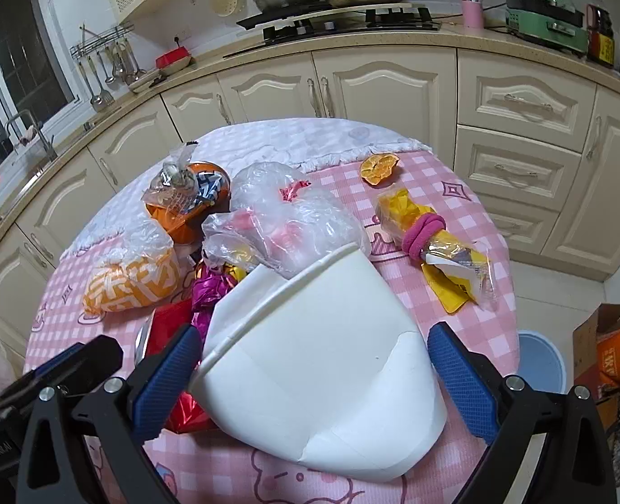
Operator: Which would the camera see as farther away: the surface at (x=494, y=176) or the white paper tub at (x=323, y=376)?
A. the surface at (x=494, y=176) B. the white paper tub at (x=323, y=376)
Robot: A
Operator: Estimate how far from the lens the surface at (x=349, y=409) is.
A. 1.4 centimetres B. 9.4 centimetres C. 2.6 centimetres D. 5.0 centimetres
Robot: B
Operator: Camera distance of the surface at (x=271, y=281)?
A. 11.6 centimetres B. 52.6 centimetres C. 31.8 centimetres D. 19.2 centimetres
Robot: A
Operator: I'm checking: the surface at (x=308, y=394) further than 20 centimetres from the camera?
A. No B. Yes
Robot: A
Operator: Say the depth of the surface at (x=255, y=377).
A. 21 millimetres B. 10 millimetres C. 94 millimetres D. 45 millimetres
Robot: C
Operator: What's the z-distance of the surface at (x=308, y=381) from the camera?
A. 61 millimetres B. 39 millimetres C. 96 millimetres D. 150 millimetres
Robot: C
